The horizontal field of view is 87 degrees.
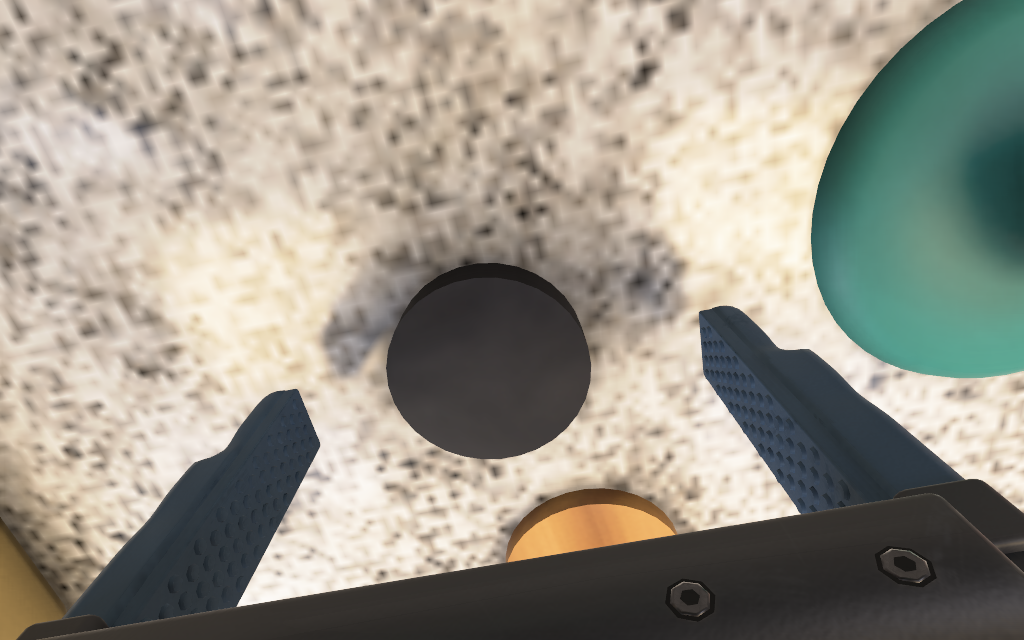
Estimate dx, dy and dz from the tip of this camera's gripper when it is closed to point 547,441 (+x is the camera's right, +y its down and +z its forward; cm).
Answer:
(1.4, 2.1, 1.7)

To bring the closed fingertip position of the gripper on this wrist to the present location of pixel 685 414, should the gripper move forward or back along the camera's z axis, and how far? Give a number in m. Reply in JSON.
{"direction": "forward", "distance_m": 0.030}

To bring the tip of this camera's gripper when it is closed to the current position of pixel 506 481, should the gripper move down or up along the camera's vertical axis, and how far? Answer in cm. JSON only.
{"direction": "down", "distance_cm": 4.0}

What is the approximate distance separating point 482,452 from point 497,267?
0.191 feet

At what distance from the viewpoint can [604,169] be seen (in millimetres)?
151

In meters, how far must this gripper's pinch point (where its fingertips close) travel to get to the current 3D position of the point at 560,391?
0.021

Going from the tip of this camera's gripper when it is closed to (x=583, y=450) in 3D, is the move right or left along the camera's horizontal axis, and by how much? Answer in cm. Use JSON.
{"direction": "right", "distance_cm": 2.8}

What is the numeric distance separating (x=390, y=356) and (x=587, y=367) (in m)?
0.057

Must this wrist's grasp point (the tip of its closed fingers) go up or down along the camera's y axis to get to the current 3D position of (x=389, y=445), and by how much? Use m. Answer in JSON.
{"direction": "down", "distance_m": 0.026}

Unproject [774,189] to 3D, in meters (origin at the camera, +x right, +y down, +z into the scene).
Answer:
(0.074, -0.037, 0.154)

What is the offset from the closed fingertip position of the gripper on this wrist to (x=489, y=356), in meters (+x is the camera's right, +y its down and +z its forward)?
(-0.003, -0.006, 0.005)

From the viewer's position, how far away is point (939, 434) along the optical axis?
0.610ft

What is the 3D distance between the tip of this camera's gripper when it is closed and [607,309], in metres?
0.041

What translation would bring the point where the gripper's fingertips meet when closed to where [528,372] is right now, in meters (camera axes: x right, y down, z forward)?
(0.008, -0.002, 0.007)

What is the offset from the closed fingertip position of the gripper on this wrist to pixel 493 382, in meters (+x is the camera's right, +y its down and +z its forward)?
(-0.002, 0.001, 0.009)

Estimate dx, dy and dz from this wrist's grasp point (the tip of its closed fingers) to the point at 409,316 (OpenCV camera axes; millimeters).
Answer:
(-25, -18, 0)

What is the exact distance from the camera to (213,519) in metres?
0.107

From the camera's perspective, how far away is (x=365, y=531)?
199 mm

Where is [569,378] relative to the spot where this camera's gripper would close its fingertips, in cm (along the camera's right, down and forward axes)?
(2.0, 0.0, 0.8)

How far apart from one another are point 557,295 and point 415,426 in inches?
2.32
